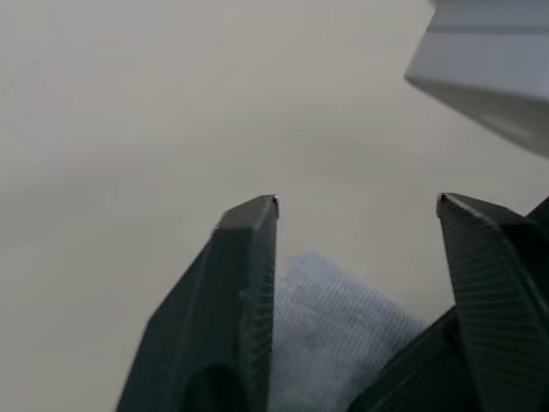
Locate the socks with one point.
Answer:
(330, 323)

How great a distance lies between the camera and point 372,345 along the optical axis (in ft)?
0.376

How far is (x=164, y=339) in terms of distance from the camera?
6.5 cm

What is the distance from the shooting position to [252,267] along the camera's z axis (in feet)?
0.237

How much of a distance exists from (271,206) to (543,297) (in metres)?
0.046

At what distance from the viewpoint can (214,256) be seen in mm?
73

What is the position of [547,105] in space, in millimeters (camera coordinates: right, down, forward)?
(35, -13, 61)

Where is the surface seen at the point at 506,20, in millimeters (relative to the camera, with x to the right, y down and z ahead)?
(33, -26, 66)

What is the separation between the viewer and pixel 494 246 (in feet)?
0.234

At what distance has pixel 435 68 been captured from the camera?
0.265ft

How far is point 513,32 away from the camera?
65 mm

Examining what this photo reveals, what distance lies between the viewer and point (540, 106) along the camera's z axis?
2.46 inches
